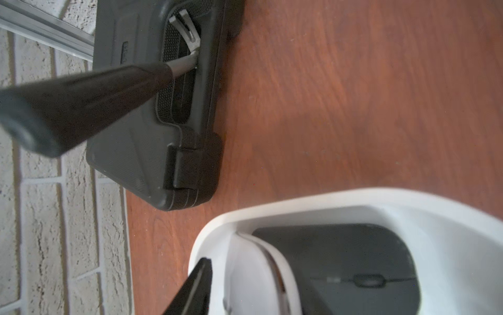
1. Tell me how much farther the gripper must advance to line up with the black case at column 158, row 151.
7.6 cm
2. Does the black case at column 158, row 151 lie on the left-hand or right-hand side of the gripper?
left
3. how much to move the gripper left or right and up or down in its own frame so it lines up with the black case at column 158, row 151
left 7.6 cm, up 2.8 cm
